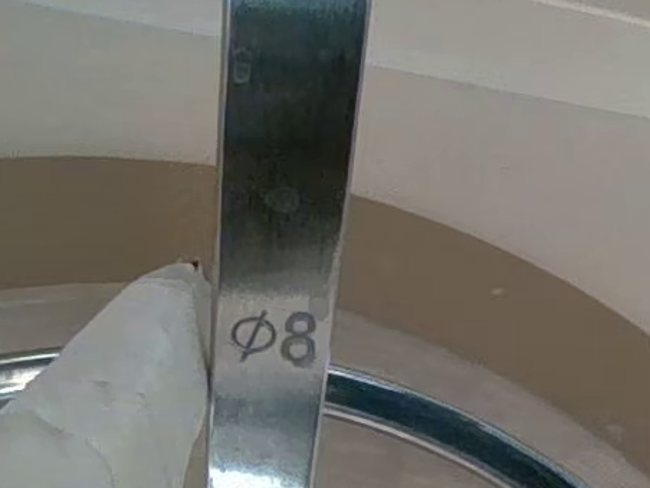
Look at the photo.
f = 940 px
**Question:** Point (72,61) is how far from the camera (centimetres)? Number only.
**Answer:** 20.6

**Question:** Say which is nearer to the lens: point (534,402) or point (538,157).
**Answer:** point (534,402)

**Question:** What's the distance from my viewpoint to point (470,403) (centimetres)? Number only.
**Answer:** 17.6

